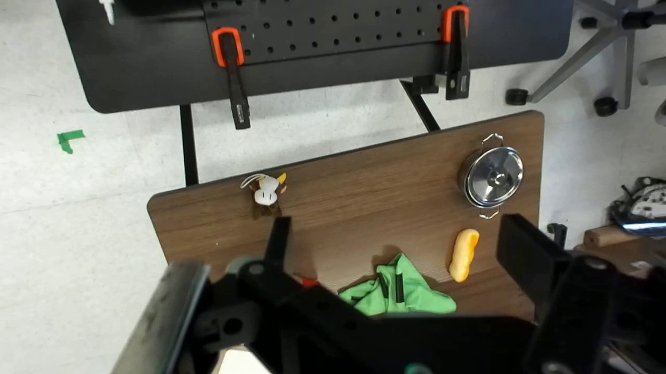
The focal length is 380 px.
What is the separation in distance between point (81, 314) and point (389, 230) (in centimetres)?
126.2

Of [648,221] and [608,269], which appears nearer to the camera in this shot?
[608,269]

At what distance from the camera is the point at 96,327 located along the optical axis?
53.74 inches

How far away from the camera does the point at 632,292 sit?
0.365ft

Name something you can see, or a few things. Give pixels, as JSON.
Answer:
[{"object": "box lid", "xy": [241, 362]}, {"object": "drawer", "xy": [309, 282]}]

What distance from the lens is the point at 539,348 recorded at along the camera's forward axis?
0.07m

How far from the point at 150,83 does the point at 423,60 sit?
1.059 feet

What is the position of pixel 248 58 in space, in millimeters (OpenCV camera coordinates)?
(-96, -146, 428)

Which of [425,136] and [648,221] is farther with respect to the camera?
[648,221]

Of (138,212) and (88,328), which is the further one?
(88,328)

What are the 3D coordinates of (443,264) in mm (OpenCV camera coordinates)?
(191, 133, 667)

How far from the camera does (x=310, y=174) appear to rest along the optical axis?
1.861 feet

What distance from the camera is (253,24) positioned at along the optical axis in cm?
41.9

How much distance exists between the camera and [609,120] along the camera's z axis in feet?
5.09

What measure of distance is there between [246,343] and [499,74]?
4.850 feet

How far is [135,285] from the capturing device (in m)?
1.34

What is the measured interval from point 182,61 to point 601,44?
137.4 centimetres

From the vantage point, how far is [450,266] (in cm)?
66.8
